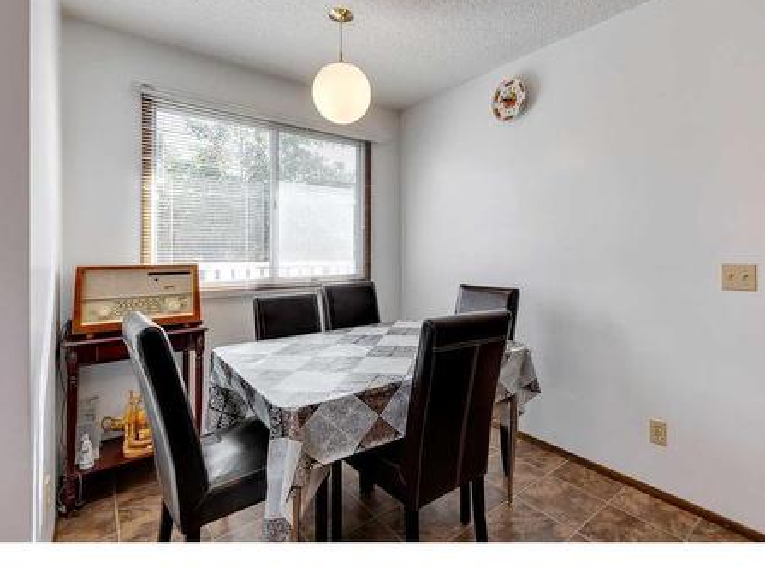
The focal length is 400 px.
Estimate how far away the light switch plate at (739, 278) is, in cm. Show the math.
Endpoints: (720, 278), (758, 278)
True size: about 15.9 cm
Apparent size = 758 - 720 = 38 px
Depth = focal length * true size / apparent size = 400 * 15.9 / 38 = 167.4 cm
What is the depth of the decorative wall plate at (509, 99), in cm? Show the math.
Endpoints: (510, 77), (509, 121)
True size: about 28.6 cm
Apparent size = sqrt((510 - 509)^2 + (121 - 77)^2) = 44 px
Depth = focal length * true size / apparent size = 400 * 28.6 / 44 = 260.0 cm
